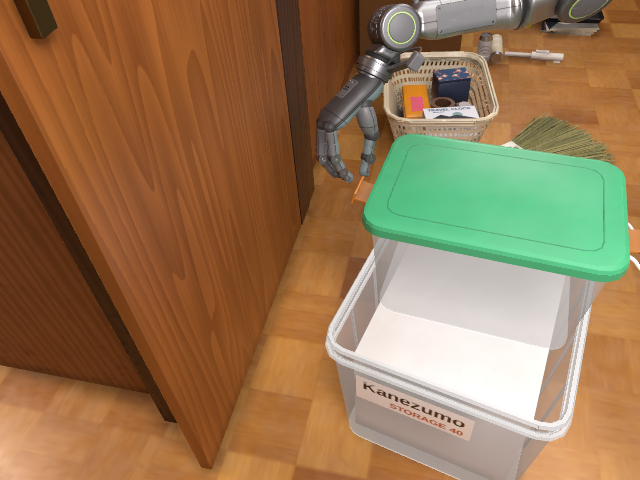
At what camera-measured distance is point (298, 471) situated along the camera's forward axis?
104.3 centimetres

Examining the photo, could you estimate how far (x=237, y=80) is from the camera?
94.4 cm

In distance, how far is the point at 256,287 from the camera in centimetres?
119.1

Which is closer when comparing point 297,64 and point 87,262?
point 87,262

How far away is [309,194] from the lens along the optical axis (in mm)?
1592

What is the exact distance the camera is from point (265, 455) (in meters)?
1.070

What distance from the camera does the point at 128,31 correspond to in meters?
0.612

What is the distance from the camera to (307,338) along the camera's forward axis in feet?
4.141

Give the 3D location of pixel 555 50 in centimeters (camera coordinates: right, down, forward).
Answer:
(96.4, -77.6, 218.8)

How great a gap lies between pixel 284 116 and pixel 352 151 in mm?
567

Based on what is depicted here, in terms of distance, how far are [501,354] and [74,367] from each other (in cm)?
89.2

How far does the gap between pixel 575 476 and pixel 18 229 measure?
3.531 feet

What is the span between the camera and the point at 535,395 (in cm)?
84.9

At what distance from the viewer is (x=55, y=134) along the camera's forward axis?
0.517 m

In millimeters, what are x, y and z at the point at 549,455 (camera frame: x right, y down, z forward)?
(445, 418, 1036)

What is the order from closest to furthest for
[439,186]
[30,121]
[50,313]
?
1. [30,121]
2. [439,186]
3. [50,313]

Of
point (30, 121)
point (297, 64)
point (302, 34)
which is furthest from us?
point (302, 34)

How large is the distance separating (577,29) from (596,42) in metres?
0.098

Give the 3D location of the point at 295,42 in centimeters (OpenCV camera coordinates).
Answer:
(-5.8, -46.8, 126.8)

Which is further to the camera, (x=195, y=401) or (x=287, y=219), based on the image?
(x=287, y=219)

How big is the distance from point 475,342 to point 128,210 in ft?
2.000

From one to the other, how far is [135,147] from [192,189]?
173mm

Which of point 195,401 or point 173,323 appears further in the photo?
point 195,401
